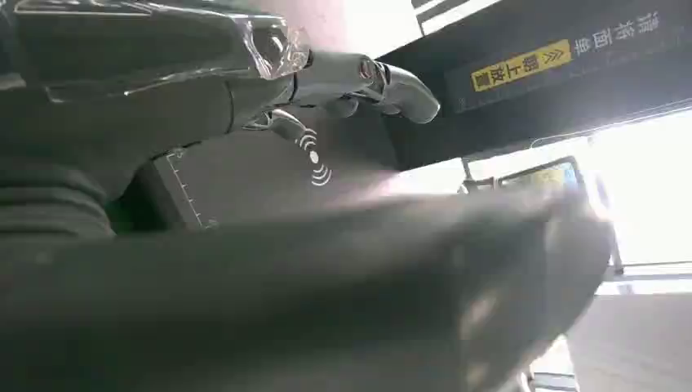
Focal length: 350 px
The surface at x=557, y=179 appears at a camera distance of 1.398 m.
